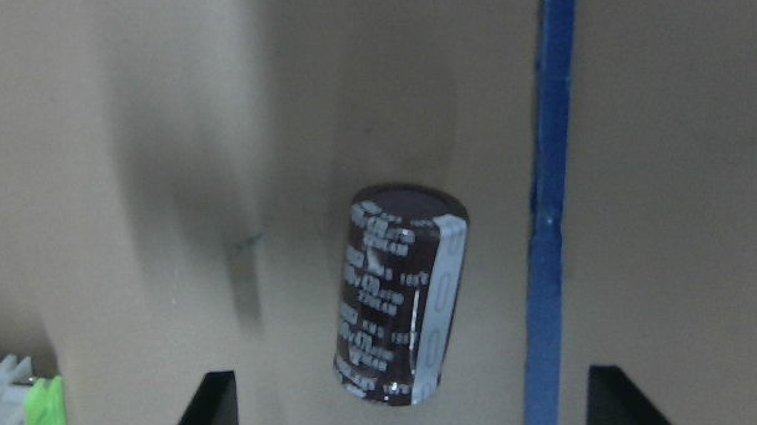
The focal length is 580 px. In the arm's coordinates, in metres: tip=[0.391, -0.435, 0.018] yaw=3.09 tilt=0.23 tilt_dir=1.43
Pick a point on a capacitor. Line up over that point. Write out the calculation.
Capacitor: pixel (407, 229)
Where the gripper would land: (407, 382)
Offset right in the image ≈ -0.002 m
Offset up in the image ≈ 0.051 m
Image right, in the arm's axes = (cos(yaw), sin(yaw)) = (cos(3.09), sin(3.09)) = (-0.999, 0.052)
Image up, in the arm's axes = (-sin(yaw), cos(yaw)) = (-0.052, -0.999)
Move = offset right × image right + offset up × image up = -0.002 × (-0.999, 0.052) + 0.051 × (-0.052, -0.999) = (-0.001, -0.051) m
New position = tip + move = (0.391, -0.435) + (-0.001, -0.051) = (0.390, -0.486) m
Length of the move = √((-0.001)² + (-0.051)²) = 0.051 m
Lined up to begin with (within 0.02 m)? 0.051 ≥ 0.02, so no
